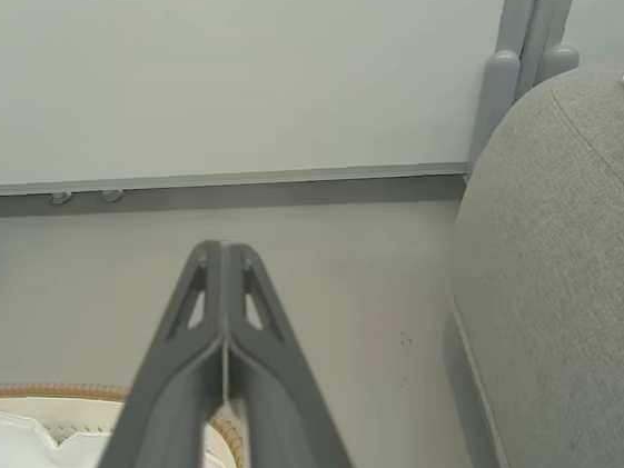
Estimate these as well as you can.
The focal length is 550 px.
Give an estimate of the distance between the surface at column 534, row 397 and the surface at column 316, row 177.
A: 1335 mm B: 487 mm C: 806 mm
B
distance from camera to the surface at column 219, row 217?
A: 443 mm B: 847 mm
B
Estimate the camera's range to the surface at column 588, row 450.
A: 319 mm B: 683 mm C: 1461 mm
A
